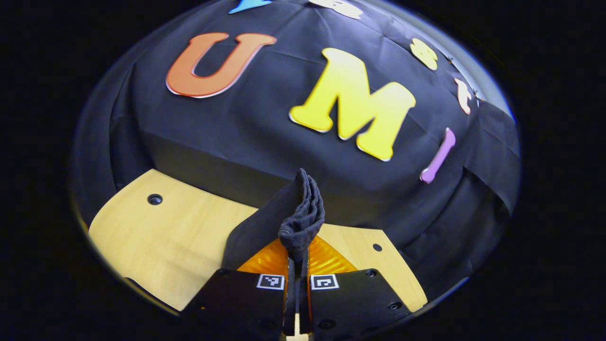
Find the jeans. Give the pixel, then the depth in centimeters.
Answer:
(298, 222), 10.5 centimeters

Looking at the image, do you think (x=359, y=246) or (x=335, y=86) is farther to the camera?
(x=359, y=246)

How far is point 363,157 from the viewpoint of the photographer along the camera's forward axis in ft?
1.438

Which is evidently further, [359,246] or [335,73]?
[359,246]

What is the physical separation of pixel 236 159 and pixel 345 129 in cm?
31.8

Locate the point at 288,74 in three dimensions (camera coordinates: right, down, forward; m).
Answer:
(-0.035, -0.288, 0.306)

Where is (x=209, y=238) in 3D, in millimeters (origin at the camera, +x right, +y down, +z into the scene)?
(-245, 195, 317)

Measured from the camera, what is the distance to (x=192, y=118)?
0.311 meters

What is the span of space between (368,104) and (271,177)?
0.376 m

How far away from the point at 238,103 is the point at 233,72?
0.107 metres

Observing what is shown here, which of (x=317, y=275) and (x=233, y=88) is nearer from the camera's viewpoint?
(x=317, y=275)

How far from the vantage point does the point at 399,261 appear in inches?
19.50

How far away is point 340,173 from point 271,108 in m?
0.290

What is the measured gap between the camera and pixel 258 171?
41.9 cm

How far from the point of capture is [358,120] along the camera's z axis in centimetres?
38.5

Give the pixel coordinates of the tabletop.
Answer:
[154,199]

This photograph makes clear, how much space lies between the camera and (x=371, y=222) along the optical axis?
1.996ft

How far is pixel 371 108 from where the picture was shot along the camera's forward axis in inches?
14.59

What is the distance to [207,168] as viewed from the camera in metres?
0.394
